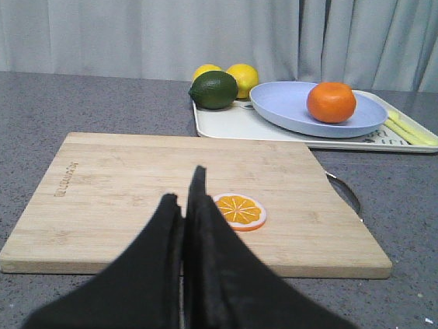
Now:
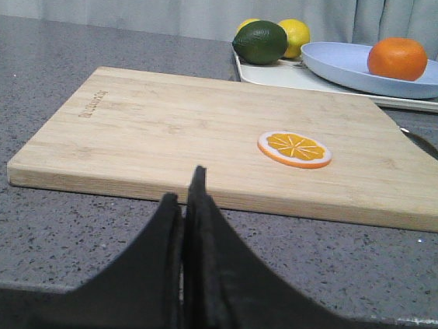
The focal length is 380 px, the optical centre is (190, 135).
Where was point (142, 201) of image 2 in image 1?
hidden
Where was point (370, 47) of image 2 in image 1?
[310, 87]
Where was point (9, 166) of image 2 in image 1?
[0, 258]
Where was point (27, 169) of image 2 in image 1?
[15, 260]
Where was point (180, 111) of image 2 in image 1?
[142, 179]
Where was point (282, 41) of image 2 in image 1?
[233, 88]
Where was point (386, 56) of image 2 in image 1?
[321, 100]
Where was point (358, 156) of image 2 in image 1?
[288, 212]
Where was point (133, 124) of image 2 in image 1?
[102, 199]
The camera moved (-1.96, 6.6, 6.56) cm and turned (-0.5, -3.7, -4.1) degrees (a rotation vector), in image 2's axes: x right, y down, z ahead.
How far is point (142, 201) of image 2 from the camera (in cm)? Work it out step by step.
Match in image 1: hidden, so can't triangulate
Estimated depth: about 25.8 cm
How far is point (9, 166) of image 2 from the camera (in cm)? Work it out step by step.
Match in image 1: (0, 258)
Lens distortion: small
Without the rotation = (0, 258) rotated by (0.5, 3.7, 4.1) degrees = (22, 238)
Shift in y = 238 - 166 = 72 px
Pixels from centre = 238 - 135 = 103 px
Depth = (focal length * move down - pixels from centre * move ahead) / shift = (380 * 6.6 - 103 * 6.56) / 72 = (2508 - 675.68) / 72 = 1832.32 / 72 = 25.4 cm
